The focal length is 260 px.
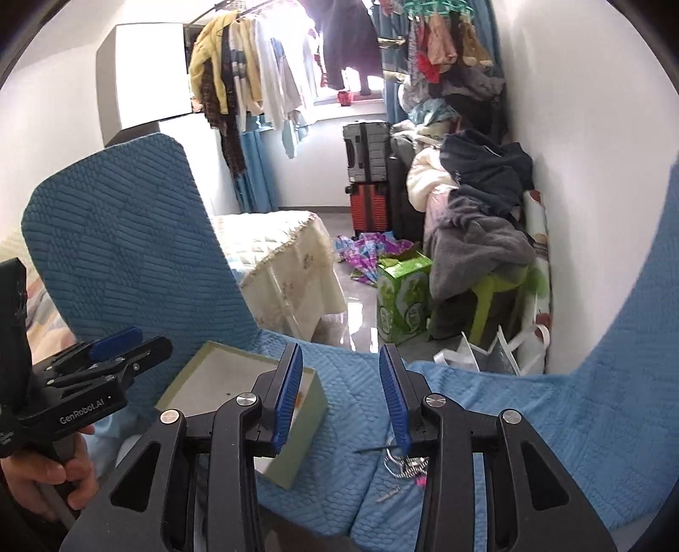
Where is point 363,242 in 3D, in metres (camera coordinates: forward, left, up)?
(1.656, -0.164, 0.262)

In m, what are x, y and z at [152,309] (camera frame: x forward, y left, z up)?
(0.365, 0.317, -0.045)

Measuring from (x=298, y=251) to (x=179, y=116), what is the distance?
78.96 inches

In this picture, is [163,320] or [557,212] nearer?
[163,320]

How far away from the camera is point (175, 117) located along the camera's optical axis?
1.58 m

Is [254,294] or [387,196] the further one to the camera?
[387,196]

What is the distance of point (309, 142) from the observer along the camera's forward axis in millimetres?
2122

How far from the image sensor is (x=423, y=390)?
8.3 centimetres

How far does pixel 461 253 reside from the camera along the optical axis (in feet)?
2.23

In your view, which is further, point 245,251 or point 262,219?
point 262,219

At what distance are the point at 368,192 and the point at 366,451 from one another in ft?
5.01

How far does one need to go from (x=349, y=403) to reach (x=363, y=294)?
95.9 centimetres

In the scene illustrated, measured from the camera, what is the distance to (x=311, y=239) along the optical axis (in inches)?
35.29

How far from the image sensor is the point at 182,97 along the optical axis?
1.56m

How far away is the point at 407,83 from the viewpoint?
1.17m

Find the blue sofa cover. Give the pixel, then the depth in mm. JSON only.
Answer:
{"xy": [531, 408], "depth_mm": 344}

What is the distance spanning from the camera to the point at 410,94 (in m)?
0.94

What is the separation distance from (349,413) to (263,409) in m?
0.39
